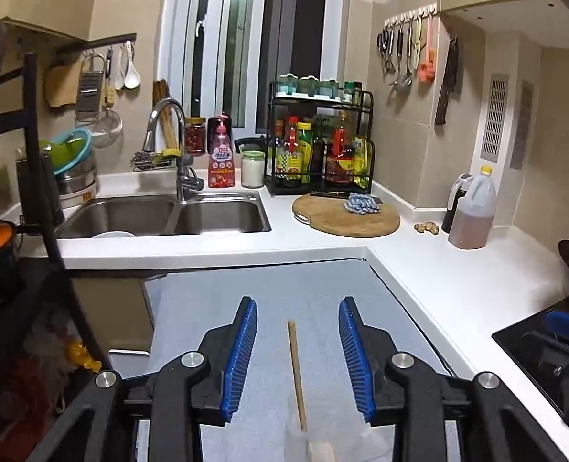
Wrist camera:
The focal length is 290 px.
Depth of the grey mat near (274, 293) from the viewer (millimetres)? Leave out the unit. 625
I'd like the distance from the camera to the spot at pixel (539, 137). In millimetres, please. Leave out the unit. 646
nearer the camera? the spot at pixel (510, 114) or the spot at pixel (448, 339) spot at pixel (448, 339)
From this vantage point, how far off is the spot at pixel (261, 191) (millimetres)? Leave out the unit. 1114
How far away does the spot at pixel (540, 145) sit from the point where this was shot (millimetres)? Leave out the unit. 647
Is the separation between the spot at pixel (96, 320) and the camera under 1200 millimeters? Yes.
